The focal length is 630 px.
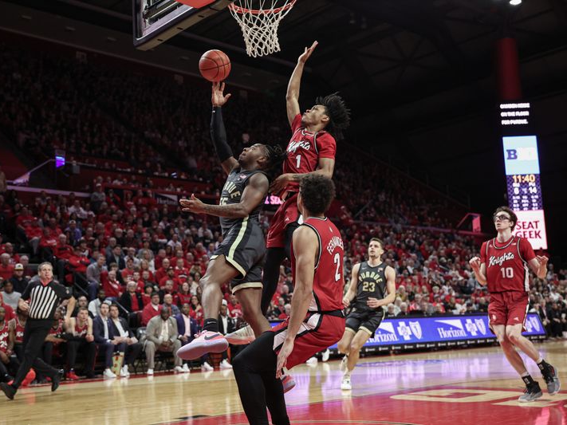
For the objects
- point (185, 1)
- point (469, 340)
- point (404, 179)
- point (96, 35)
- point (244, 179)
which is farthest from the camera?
point (404, 179)

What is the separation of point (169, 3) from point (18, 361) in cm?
661

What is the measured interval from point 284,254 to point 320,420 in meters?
1.50

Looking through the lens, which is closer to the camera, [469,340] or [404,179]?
[469,340]

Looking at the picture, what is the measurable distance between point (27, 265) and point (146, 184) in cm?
686

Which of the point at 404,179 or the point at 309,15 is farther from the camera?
the point at 404,179

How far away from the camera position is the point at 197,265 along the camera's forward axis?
14.9m

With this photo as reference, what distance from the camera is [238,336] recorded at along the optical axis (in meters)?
5.06

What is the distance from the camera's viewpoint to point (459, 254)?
25226 mm

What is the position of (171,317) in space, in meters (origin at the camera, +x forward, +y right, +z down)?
(12.33, -2.21, 2.08)

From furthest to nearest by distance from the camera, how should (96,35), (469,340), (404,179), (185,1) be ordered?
(404,179) > (96,35) > (469,340) > (185,1)

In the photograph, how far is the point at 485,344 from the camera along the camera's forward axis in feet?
61.2

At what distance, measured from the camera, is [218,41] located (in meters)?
27.5

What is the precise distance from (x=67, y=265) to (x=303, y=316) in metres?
11.1

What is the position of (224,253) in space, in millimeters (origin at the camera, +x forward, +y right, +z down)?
(4923, -465, 327)

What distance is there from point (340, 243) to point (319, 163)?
1467 mm

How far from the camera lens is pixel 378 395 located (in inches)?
289

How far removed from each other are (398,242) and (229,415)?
62.4 feet

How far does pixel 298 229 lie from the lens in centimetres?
393

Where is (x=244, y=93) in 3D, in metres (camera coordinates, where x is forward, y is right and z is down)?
(30.50, -1.91, -5.80)

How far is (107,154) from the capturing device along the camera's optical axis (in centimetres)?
2123

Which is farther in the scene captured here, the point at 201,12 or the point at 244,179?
the point at 201,12

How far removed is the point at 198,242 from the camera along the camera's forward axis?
1651cm
